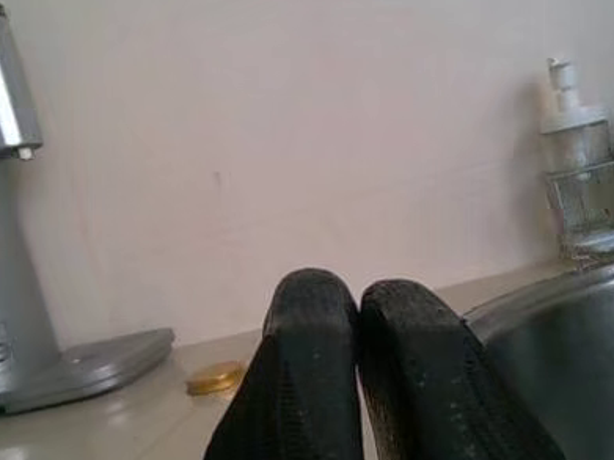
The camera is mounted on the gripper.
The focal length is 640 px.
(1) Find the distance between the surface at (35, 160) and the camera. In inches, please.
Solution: 28 inches
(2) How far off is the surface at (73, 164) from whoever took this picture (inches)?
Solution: 28 inches
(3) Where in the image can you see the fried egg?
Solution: can't see any fried egg
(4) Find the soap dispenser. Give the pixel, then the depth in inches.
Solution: (575, 138), 22 inches
